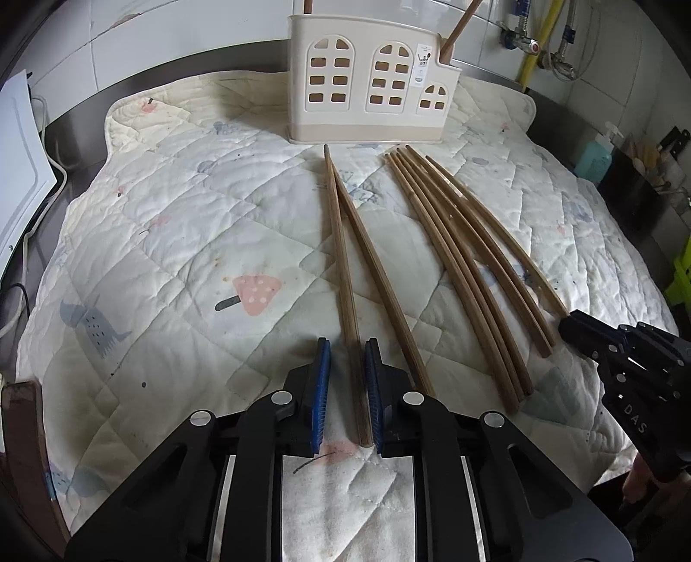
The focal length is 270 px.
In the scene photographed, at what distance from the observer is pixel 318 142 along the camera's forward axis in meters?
0.26

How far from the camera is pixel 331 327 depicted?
134mm

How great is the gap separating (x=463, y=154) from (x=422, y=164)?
9.3cm

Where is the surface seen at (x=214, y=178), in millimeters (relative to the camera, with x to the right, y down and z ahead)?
(-119, -90, 205)

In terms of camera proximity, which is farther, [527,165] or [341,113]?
[527,165]

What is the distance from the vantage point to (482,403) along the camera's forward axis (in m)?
0.12

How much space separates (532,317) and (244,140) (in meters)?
0.32

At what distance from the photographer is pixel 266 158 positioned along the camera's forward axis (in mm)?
227

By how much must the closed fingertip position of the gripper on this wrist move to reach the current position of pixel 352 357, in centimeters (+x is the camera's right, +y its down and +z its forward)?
(0.2, 0.3, -0.6)

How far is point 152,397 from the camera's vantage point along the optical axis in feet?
0.32

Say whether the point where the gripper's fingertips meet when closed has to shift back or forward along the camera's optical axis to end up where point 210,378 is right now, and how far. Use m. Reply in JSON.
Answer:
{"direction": "back", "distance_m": 0.021}

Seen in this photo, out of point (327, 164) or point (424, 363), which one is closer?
point (424, 363)

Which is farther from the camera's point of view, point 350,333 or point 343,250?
point 343,250

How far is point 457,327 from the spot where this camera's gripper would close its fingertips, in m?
0.06

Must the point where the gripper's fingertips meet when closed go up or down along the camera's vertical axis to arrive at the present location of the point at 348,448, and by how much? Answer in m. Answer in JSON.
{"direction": "down", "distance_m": 0.039}

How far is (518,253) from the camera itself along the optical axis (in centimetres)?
17.7

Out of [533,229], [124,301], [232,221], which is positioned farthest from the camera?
[533,229]

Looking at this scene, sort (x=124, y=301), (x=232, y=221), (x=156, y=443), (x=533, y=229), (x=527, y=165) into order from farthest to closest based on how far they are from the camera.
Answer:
1. (x=527, y=165)
2. (x=533, y=229)
3. (x=232, y=221)
4. (x=124, y=301)
5. (x=156, y=443)

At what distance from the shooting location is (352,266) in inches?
6.26

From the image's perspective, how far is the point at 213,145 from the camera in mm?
245

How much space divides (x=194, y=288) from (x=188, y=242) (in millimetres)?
42

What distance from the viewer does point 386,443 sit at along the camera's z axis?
0.210 feet

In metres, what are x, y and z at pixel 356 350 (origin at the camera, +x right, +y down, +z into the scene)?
(0.004, 0.035, 0.126)

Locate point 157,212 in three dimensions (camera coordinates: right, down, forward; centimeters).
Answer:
(-15.8, -5.5, 17.5)

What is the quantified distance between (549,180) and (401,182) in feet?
0.90

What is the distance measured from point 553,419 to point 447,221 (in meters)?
0.16

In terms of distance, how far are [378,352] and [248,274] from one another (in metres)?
0.09
